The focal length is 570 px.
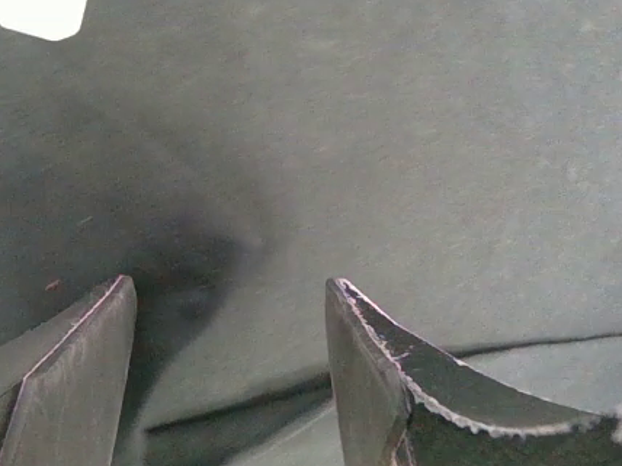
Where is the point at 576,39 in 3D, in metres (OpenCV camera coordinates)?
(0.092, -0.067, 0.200)

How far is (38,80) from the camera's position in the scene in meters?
0.12

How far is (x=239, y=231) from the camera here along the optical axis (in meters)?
0.16

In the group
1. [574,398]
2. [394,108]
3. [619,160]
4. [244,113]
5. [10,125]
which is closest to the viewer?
[10,125]

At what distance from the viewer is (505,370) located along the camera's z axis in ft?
0.84

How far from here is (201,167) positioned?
148 mm

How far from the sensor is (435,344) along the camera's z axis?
0.23 meters

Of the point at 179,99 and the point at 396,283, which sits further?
the point at 396,283

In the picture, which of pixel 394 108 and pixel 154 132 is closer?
pixel 154 132

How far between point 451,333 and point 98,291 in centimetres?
14.8

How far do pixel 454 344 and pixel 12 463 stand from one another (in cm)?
18.8

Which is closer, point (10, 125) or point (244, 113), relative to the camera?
point (10, 125)

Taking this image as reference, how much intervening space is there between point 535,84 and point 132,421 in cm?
17.2

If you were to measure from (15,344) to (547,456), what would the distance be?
0.08m

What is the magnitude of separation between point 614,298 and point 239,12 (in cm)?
23.2

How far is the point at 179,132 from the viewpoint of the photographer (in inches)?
5.56

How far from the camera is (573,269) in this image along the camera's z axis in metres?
0.25

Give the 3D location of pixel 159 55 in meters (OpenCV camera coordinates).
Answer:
(-0.036, -0.043, 0.131)

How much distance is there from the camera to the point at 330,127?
16.4 cm

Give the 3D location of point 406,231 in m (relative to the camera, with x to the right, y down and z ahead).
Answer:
(0.032, -0.001, 0.195)

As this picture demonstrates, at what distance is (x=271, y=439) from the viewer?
201 millimetres

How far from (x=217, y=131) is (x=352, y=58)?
44mm

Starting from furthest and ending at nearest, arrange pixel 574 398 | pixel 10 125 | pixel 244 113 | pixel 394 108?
pixel 574 398
pixel 394 108
pixel 244 113
pixel 10 125
